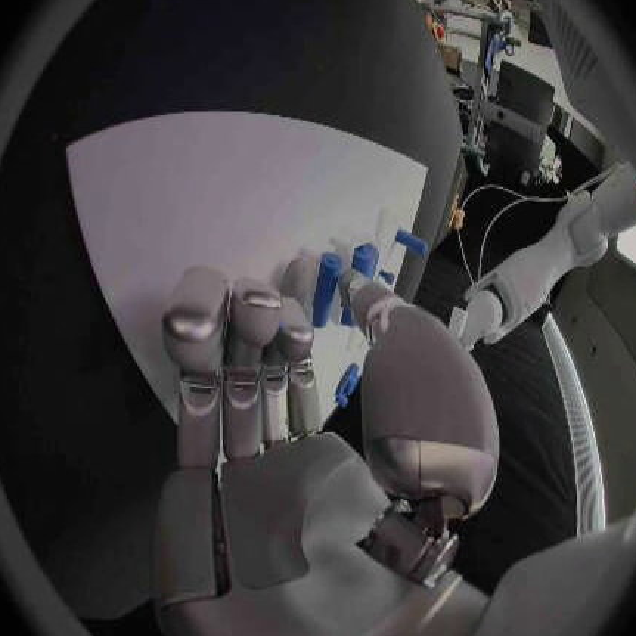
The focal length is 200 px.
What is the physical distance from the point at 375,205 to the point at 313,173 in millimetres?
94

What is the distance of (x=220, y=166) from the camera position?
7.1 cm

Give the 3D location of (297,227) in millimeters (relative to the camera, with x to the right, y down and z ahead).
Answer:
(-13, -46, 121)

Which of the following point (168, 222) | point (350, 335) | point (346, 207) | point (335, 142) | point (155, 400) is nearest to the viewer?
point (168, 222)

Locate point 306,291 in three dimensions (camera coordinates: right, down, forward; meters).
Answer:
(-0.009, -0.016, 0.146)

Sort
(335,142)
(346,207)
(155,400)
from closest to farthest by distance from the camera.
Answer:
(155,400) < (335,142) < (346,207)

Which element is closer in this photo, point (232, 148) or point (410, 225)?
point (232, 148)

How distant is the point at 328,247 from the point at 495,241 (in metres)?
2.789

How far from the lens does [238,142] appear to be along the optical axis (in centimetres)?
7.2

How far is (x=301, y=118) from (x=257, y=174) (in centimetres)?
3.8

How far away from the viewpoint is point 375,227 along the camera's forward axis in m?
0.200

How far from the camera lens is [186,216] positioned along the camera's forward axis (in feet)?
0.227

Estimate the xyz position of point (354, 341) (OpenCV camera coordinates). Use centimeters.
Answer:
(5.8, 2.9, 30.6)

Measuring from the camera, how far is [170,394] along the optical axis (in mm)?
93

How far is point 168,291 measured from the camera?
0.076 meters

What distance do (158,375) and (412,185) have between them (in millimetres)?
314

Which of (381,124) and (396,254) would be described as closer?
(381,124)

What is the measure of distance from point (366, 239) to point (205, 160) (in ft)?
0.534

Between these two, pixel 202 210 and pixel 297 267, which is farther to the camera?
pixel 297 267

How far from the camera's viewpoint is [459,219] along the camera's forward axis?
1.550 m

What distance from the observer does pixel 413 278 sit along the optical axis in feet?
1.806

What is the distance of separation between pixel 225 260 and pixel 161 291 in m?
0.034

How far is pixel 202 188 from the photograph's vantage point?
70mm
